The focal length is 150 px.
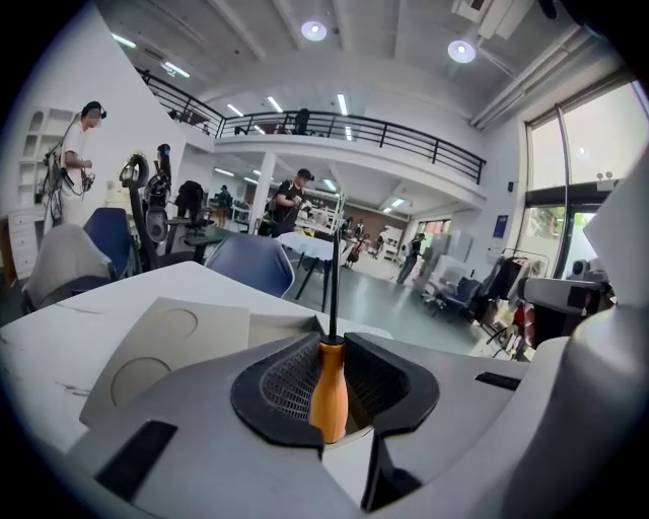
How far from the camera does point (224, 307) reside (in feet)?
0.789

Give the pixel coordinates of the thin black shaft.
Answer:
[334, 289]

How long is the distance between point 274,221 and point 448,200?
4.235 meters

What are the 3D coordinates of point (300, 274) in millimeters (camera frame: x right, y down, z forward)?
(-442, 255, 2532)

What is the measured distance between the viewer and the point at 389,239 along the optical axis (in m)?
4.696

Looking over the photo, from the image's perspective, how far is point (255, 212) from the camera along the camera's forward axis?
3.312m

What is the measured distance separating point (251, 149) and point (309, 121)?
1590 mm

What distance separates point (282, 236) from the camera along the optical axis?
56.99 inches

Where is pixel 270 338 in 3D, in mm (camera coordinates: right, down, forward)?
(-107, 149, 260)

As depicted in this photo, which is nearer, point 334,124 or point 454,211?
point 334,124

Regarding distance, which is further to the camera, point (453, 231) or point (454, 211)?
point (454, 211)

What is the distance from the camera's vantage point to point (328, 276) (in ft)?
5.099

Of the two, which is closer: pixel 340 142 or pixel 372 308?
pixel 372 308

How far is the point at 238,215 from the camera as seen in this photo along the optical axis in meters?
4.516

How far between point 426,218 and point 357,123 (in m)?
3.562

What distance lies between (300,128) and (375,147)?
76.58 inches

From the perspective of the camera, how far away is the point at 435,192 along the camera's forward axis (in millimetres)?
3001

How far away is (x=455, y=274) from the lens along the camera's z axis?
263.5 centimetres
